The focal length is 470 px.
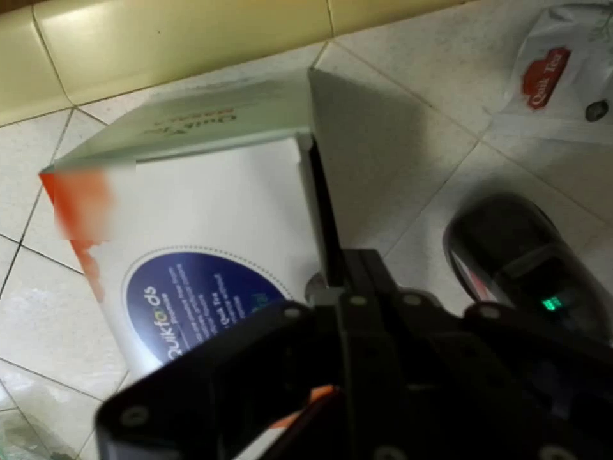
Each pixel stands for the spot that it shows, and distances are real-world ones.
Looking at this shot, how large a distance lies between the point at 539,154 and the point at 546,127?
0.058 ft

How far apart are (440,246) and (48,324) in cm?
29.0

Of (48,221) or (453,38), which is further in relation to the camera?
(48,221)

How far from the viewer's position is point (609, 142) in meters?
0.29

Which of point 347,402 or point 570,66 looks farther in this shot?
point 570,66

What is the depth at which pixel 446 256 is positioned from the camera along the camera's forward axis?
31.8 centimetres

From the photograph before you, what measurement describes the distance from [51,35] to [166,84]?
6.5 cm

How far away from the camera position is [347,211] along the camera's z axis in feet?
1.01

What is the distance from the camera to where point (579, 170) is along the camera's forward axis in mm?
304

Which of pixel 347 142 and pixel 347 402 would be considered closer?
pixel 347 402

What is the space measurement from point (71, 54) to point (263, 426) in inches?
9.17

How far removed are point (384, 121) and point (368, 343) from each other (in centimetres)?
20.4

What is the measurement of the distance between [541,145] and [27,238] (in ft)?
1.10

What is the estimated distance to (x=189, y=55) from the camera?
25.6 centimetres

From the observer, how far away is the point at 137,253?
0.17 meters

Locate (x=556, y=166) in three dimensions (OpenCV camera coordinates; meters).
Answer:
(0.153, -0.039, 0.301)

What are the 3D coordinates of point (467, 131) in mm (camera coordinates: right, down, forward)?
(95, -58, 288)

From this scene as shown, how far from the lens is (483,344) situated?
0.342ft

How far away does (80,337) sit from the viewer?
345 millimetres

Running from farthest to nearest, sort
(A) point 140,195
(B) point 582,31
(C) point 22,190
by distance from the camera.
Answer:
1. (C) point 22,190
2. (B) point 582,31
3. (A) point 140,195

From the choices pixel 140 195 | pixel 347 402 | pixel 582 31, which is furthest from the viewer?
pixel 582 31

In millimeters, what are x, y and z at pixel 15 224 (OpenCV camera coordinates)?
(-195, -4, 299)

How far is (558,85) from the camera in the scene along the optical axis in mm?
273
